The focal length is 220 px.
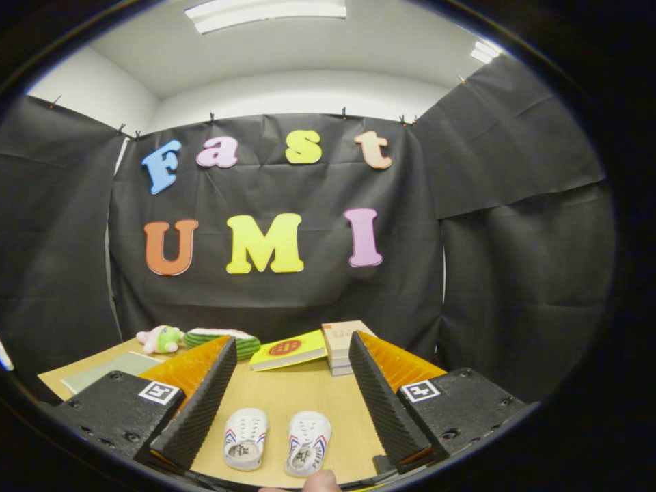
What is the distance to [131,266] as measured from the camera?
75.6 centimetres

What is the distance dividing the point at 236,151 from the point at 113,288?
3.621ft

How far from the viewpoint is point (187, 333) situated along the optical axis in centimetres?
61.8

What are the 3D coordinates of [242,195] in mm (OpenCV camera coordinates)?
(-395, -274, 953)

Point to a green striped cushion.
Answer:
[247,347]

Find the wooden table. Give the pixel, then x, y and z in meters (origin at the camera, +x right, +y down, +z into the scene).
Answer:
(286, 396), at (-0.095, 0.497, 0.479)

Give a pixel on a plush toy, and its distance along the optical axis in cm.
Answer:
(160,338), 57.6 cm

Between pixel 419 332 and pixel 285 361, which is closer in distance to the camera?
pixel 285 361

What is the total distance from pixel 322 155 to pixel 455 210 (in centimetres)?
73.2

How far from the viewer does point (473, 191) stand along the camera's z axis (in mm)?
807

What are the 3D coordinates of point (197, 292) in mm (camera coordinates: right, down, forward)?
(-582, 243, 852)

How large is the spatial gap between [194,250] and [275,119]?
0.924 metres

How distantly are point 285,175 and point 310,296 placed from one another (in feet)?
2.156

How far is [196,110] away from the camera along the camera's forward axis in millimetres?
1091

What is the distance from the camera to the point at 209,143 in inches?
37.23

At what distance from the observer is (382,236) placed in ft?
3.370

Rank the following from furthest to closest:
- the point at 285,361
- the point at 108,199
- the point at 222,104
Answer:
1. the point at 222,104
2. the point at 108,199
3. the point at 285,361

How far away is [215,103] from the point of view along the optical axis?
1108mm

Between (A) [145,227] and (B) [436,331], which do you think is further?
(B) [436,331]

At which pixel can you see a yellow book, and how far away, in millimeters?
(288, 350), 670 millimeters

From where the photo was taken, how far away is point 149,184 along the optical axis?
0.863m

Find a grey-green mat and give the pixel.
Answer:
[121, 363]
